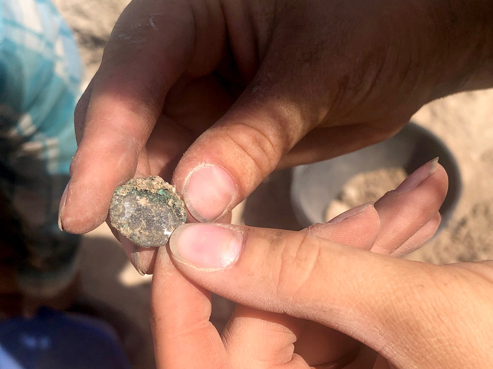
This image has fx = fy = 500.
Do you know how wide the dirt-crusted coin @ column 146, row 211 is? Answer in cm.
Approximately 1.6 cm.

What distance is the dirt-crusted coin @ column 146, row 211 from the camera at? Answer in cm.
Approximately 10.2 cm.

